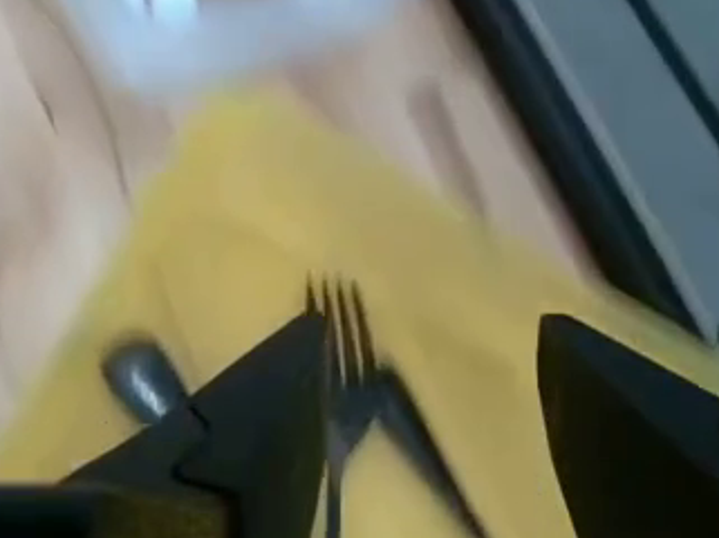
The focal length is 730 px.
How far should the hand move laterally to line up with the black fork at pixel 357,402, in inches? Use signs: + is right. -0.6
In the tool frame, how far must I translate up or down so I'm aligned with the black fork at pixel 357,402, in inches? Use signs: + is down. 3.5
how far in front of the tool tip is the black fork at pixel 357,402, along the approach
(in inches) 4.5
